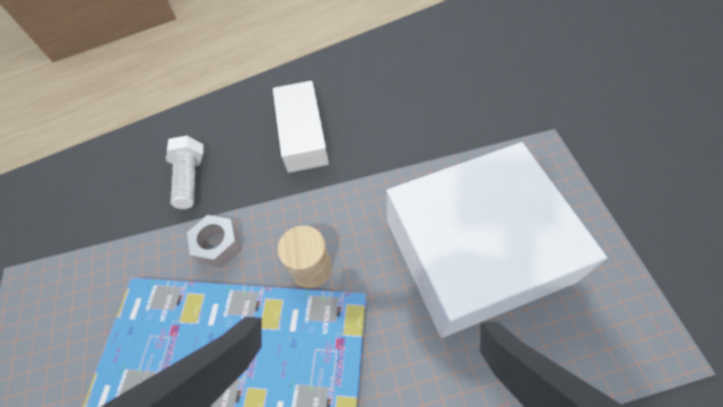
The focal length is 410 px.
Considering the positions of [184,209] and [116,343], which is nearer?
[116,343]

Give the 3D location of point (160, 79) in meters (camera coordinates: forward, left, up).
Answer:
(1.566, 0.772, 0.477)

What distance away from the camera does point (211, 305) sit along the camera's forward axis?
0.331 metres

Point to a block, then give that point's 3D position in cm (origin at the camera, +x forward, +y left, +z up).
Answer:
(299, 127), at (40.2, 6.1, 7.5)

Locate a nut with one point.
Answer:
[207, 233]

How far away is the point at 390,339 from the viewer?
321 mm

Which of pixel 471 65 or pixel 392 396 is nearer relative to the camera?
pixel 392 396

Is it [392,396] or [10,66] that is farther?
[10,66]

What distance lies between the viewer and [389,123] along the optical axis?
1.421 feet

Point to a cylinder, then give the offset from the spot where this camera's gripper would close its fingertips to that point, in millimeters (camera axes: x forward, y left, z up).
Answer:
[305, 257], offset (139, 46, 14)

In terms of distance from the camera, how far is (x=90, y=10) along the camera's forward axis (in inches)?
61.75

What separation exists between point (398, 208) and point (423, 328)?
9.8cm

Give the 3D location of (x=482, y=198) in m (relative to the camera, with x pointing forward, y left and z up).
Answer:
(0.315, -0.094, 0.004)

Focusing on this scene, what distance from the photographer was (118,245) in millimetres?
376

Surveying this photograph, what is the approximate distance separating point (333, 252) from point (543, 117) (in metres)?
0.262

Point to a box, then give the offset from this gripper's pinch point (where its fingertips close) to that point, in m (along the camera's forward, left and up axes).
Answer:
(488,237), offset (0.127, -0.090, 0.030)

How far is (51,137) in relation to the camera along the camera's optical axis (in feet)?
4.762

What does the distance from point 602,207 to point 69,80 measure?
189.5cm

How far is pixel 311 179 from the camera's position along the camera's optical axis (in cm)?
40.4

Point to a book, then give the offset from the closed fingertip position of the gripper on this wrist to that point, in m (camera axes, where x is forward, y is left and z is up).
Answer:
(197, 313), offset (0.157, 0.136, -0.034)

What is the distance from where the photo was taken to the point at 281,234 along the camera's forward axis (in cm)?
37.2

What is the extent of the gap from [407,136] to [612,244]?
21.2 centimetres

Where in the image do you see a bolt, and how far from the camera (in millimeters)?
(183, 170), 389 millimeters
